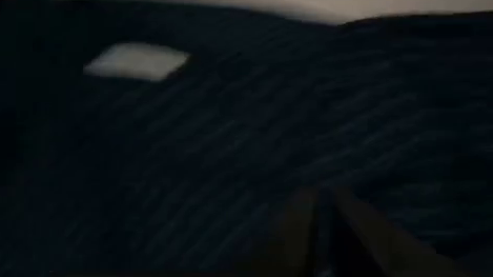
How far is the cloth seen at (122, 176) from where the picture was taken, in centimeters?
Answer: about 30.0 centimeters
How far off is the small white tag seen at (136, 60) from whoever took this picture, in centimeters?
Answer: about 30.9 centimeters
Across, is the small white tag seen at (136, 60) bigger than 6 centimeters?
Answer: no
